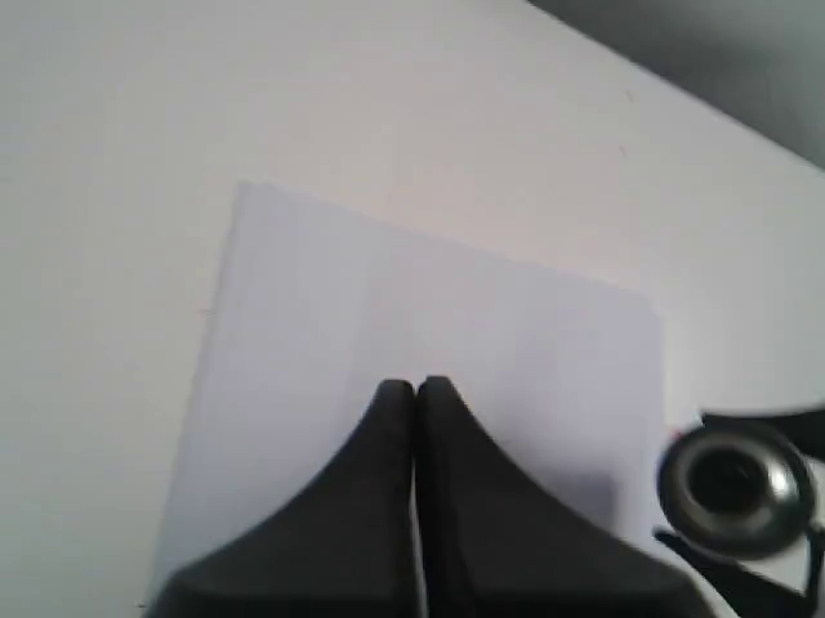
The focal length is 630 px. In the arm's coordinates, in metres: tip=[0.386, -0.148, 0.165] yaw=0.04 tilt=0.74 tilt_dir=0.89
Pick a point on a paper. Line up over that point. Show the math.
Paper: pixel (339, 301)
Going straight down, the gripper lands at: (185, 414)
Offset right in the picture ≈ 0.075 m
Offset up in the picture ≈ 0.057 m
Picture right, in the arm's axes = (cos(yaw), sin(yaw)) = (cos(0.04), sin(0.04)) = (0.999, 0.040)
Picture up, in the arm's axes = (-sin(yaw), cos(yaw)) = (-0.040, 0.999)
Move = offset right × picture right + offset up × picture up = 0.075 × (0.999, 0.040) + 0.057 × (-0.040, 0.999) = (0.073, 0.060) m
Target = tip + move = (0.386, -0.148) + (0.073, 0.060) = (0.459, -0.088) m
Length of the move = √(0.073² + 0.060²) = 0.094 m
Lined up already (within 0.02 m)? 0.094 ≥ 0.02, so no
